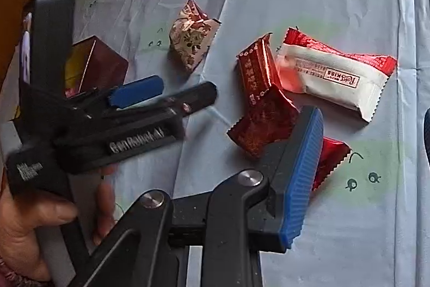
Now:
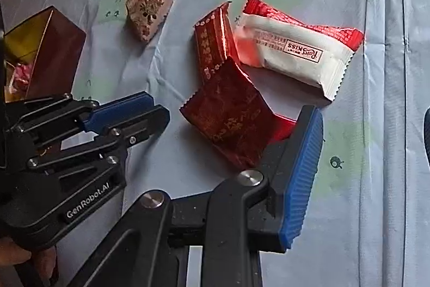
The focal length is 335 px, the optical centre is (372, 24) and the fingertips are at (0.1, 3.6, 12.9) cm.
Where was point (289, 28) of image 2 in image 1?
[328, 56]
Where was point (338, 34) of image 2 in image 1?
[373, 61]
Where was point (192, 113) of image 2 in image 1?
[240, 136]
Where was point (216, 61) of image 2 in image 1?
[260, 88]
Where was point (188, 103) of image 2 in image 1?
[234, 127]
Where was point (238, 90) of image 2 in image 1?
[282, 114]
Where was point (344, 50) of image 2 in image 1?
[379, 76]
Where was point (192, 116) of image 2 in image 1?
[239, 138]
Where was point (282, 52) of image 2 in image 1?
[322, 79]
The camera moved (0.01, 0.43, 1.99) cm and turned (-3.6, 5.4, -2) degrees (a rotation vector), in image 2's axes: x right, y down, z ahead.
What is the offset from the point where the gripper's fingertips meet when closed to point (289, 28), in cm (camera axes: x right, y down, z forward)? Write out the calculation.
In image 1: (328, 56)
Lens distortion: small
Corrected for the turn = (328, 56) rotated by (3.6, -5.4, 2) degrees = (295, 33)
Disparity in x = 295 − 289 = 6 px, too small to triangulate
Estimated depth ≈ 20.6 cm
Right of the camera = (x − centre x) × depth / focal length = (289 − 372) × 20.6 / 335 = -5.1 cm
Down from the camera = (y − centre y) × depth / focal length = (28 − 24) × 20.6 / 335 = 0.2 cm
From the fingertips = (right, down, depth) − fingertips = (-5.1, 0.2, 20.6) − (0.1, 3.6, 12.9) = (-5.2, -3.4, 7.7) cm
Is that point where the fingertips would close? no
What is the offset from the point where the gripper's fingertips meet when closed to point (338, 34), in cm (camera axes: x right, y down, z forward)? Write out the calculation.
In image 1: (373, 61)
Lens distortion: small
Corrected for the turn = (373, 61) rotated by (3.6, -5.4, 2) degrees = (340, 39)
Disparity in y = 39 − 34 = 5 px, too small to triangulate
Estimated depth ≈ 20.7 cm
Right of the camera = (x − centre x) × depth / focal length = (338 − 372) × 20.7 / 335 = -2.1 cm
Down from the camera = (y − centre y) × depth / focal length = (34 − 24) × 20.7 / 335 = 0.6 cm
From the fingertips = (right, down, depth) − fingertips = (-2.1, 0.6, 20.7) − (0.1, 3.6, 12.9) = (-2.2, -3.0, 7.8) cm
Is that point where the fingertips would close? no
